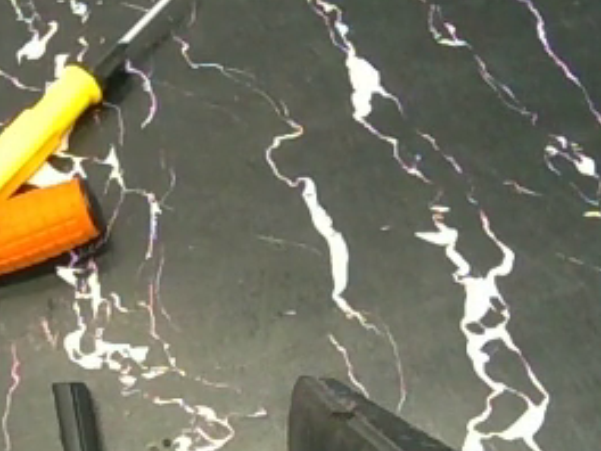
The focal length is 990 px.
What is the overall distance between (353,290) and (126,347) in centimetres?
8.4

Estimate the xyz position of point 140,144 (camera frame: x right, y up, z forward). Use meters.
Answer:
(-0.065, 0.032, 0.394)

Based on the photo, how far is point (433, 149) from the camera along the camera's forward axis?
39.2 centimetres

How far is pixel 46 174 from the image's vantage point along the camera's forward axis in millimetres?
388

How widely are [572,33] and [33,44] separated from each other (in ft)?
0.698

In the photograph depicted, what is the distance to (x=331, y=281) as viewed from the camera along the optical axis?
36.9 cm

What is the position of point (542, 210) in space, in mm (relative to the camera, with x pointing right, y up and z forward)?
(82, 5, 381)

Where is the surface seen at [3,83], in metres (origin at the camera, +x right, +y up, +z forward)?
(-0.125, 0.061, 0.407)

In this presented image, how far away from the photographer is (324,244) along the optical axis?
37.5 centimetres

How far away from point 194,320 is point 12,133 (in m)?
0.105

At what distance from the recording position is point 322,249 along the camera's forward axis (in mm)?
375

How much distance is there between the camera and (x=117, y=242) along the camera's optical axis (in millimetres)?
375

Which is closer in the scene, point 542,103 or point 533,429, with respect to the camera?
point 533,429

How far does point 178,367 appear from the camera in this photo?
13.94 inches

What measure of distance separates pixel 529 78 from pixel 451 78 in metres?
0.027

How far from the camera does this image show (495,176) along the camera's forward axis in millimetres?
387

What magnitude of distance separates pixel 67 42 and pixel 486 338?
0.206 metres

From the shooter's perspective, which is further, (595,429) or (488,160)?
(488,160)

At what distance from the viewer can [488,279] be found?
1.212ft
